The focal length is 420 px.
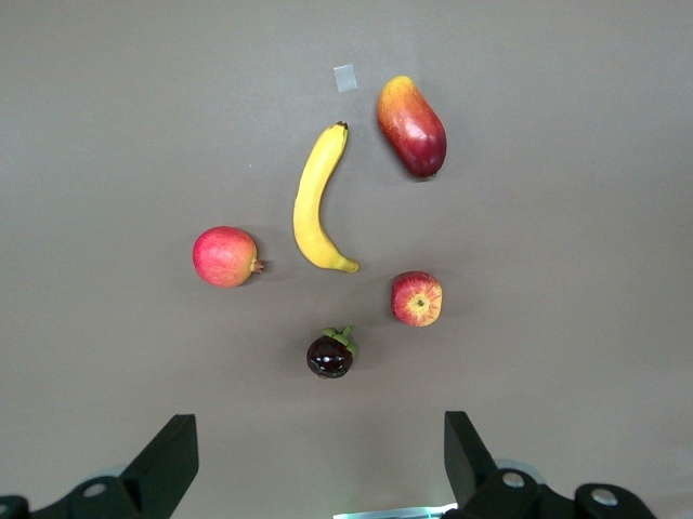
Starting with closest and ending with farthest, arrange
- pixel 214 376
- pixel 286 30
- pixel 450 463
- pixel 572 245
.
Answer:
1. pixel 450 463
2. pixel 286 30
3. pixel 572 245
4. pixel 214 376

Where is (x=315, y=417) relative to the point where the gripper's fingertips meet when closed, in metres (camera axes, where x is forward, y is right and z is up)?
(0.456, -0.040, -0.166)

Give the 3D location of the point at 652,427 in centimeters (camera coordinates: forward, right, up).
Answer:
(62.4, 45.4, -24.6)

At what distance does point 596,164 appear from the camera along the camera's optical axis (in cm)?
53.9

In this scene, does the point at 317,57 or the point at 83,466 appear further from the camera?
the point at 83,466

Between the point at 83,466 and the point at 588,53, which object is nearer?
the point at 588,53

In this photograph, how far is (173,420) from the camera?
0.515 feet

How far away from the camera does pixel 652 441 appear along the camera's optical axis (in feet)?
2.064

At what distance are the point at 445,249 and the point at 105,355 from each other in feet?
1.647

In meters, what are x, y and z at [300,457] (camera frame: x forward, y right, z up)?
(0.636, -0.075, -0.295)

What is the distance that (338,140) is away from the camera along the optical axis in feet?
1.646

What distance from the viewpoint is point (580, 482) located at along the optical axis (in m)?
0.646

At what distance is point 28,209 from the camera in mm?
548

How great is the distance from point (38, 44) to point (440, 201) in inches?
20.84

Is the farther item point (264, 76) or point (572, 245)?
point (572, 245)

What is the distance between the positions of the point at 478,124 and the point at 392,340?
30.8cm

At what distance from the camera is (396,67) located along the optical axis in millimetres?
512

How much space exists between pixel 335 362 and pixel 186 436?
41.1 centimetres

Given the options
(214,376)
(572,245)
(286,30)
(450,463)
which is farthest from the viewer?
(214,376)

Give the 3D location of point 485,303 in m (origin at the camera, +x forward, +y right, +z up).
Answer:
(0.581, 0.188, -0.054)

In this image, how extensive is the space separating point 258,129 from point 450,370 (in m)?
0.422

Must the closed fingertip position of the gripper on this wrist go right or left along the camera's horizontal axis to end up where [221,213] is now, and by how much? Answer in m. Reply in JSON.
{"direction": "left", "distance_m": 0.159}

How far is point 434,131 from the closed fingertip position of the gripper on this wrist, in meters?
0.395

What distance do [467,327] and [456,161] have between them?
228 mm

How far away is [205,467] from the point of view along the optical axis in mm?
640

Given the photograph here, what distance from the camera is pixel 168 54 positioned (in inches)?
19.96

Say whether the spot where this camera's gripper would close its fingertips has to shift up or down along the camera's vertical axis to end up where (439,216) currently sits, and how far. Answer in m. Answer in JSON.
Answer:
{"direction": "up", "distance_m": 0.125}
